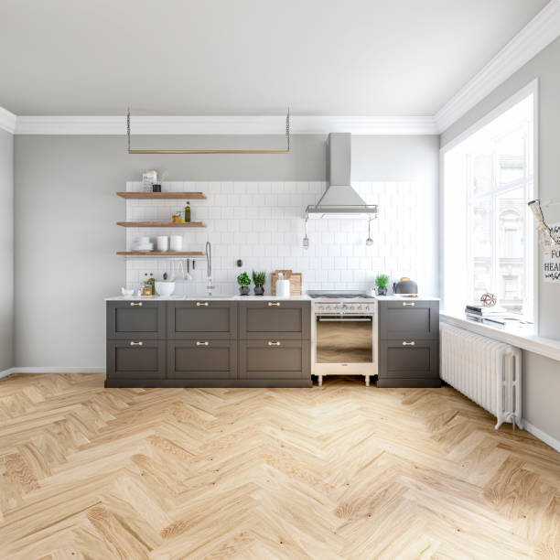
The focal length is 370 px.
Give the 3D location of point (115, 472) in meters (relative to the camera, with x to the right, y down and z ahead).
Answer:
(-1.01, 1.19, 2.26)

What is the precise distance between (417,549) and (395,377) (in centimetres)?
241

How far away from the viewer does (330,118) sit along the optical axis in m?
4.41

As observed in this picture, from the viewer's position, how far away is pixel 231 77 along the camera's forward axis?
348 cm

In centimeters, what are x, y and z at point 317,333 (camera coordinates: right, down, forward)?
(41, 58, 396)

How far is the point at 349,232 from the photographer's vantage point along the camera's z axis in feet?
14.8

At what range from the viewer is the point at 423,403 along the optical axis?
3490mm

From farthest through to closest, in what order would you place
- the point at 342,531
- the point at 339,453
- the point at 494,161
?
1. the point at 494,161
2. the point at 339,453
3. the point at 342,531

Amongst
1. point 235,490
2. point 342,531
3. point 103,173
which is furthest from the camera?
point 103,173

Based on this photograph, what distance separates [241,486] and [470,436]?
1.78 meters

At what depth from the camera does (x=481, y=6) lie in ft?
8.36

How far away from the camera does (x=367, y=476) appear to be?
223 cm

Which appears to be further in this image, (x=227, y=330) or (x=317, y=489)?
(x=227, y=330)

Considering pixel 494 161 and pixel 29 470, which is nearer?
pixel 29 470

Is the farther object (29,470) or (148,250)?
(148,250)

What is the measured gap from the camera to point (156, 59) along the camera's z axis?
10.4 feet

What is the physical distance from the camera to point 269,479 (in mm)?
2182

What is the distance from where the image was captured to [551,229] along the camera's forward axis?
2688 millimetres

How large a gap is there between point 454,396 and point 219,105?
13.0ft

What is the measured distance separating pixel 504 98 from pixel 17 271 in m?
5.54

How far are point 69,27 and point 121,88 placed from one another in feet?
3.05

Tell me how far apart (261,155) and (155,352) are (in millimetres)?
2636

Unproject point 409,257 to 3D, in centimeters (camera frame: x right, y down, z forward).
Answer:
(159, -28, 451)
